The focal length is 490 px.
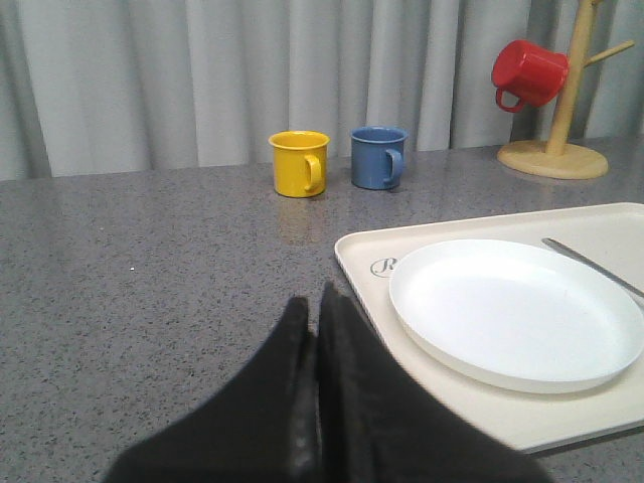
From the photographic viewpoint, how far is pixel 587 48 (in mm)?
678

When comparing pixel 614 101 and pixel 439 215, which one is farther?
pixel 614 101

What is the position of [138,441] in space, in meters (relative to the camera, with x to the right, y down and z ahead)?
(-0.107, 0.129, 0.288)

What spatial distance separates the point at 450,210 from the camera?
593 millimetres

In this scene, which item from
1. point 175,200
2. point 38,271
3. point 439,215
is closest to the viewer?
point 38,271

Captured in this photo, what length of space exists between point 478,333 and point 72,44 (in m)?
0.594

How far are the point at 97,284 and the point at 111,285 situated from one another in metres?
0.013

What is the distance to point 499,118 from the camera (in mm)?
820

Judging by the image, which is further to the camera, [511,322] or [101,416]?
[511,322]

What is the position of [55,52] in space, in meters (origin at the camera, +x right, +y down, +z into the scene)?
(-0.339, -0.211, 0.633)

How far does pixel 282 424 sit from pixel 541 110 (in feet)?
2.917

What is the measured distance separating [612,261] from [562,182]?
0.737 feet

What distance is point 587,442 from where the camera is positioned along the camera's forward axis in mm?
287

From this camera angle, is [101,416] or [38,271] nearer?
[101,416]

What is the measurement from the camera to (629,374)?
13.13 inches

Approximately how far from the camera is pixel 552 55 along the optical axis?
2.154 feet

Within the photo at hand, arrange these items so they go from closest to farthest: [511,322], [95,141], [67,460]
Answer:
[67,460] → [511,322] → [95,141]

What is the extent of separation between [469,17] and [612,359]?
58.3 centimetres

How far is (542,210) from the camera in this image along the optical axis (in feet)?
1.940

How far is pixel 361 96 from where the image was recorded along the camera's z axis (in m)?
0.768

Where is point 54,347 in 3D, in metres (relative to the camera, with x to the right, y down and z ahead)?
(-0.196, 0.094, 0.364)

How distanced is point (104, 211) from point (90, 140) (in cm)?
15.7

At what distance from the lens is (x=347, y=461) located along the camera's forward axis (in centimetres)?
7.2
